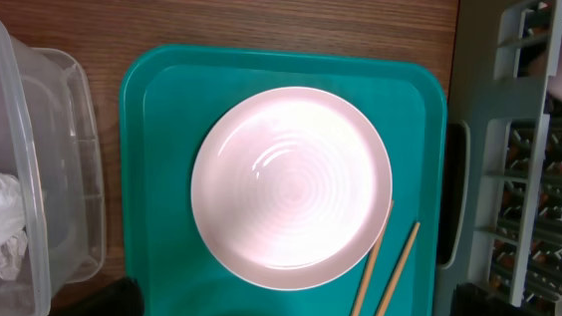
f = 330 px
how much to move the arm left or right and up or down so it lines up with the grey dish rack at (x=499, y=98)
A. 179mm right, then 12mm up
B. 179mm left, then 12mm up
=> A. 179mm right, then 12mm up
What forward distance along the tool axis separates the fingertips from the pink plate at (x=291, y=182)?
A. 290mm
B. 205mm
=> B. 205mm
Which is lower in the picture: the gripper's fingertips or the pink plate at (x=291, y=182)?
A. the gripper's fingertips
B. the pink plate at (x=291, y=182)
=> A. the gripper's fingertips
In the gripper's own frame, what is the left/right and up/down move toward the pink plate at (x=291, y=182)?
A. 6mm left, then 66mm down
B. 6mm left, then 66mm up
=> A. 6mm left, then 66mm down
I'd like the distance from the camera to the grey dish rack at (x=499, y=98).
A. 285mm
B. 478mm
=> A. 285mm
